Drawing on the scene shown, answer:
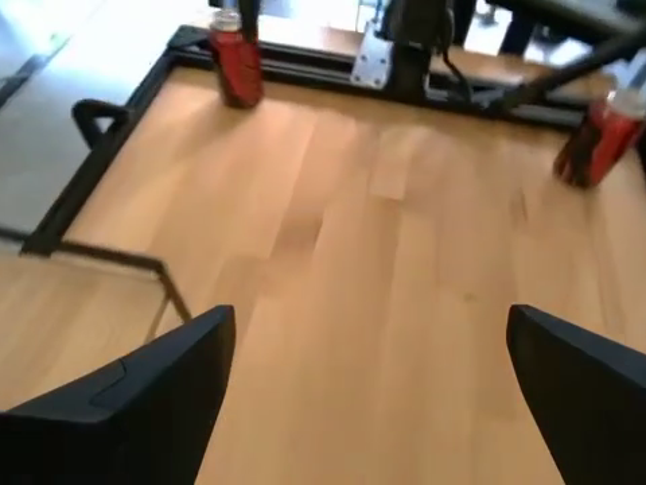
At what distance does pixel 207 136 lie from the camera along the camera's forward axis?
60.9 centimetres

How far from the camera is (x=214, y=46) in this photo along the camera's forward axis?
56.9 cm

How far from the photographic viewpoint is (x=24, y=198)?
1.581 metres

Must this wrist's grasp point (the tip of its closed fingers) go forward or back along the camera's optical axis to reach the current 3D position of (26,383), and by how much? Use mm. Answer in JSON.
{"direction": "forward", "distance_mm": 160}

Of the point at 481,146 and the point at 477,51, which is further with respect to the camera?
the point at 477,51

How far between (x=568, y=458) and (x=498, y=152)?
1.965ft

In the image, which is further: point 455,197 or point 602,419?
point 455,197

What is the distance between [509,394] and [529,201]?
26.4cm

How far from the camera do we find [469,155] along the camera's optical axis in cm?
61.2

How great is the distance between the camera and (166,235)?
0.515 m

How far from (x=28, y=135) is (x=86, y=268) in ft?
6.003

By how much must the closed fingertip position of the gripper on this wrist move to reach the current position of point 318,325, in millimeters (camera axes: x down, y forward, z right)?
(67, 352, -16)

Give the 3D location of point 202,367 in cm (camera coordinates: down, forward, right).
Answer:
(2.5, 8.7, -2.4)

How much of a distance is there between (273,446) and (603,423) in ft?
1.209

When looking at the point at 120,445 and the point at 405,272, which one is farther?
the point at 405,272

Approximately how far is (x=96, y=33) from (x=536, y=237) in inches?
95.40

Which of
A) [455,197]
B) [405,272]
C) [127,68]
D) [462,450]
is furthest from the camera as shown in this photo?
[127,68]

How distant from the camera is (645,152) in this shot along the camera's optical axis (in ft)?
2.069

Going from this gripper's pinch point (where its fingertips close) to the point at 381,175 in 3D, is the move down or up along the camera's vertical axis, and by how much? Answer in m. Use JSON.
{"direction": "up", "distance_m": 0.109}

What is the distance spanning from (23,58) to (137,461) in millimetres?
2572

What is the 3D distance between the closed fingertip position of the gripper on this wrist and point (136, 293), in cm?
24.7

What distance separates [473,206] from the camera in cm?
56.0

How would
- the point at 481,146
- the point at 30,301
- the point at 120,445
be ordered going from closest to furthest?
the point at 120,445
the point at 30,301
the point at 481,146

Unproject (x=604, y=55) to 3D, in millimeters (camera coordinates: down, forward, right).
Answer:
(-238, 549, 360)

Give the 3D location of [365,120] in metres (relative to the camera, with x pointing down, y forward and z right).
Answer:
(-0.179, 0.642, 0.063)

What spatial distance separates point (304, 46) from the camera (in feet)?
2.374

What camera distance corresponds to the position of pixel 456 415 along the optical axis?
1.360 ft
